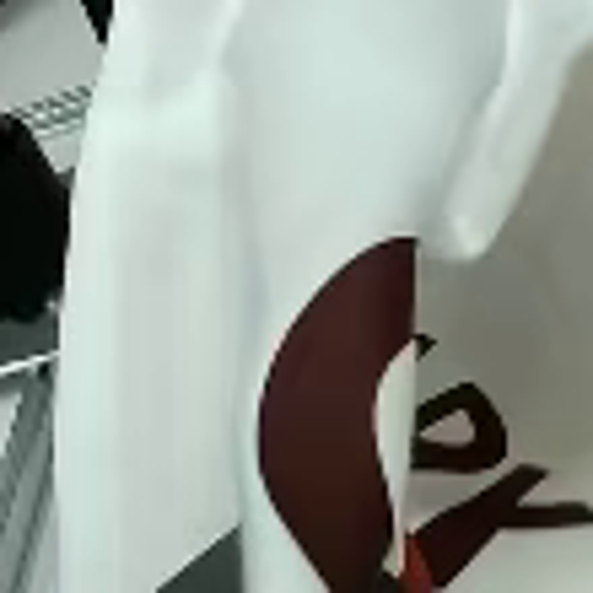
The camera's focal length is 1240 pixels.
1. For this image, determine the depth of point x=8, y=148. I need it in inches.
around 26.4 in
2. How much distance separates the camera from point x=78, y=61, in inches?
around 38.4 in
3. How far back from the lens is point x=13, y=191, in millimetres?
around 666 mm
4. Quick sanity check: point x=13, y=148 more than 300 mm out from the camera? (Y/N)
Y
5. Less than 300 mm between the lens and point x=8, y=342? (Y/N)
N
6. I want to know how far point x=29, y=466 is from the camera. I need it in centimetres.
around 60.8 cm
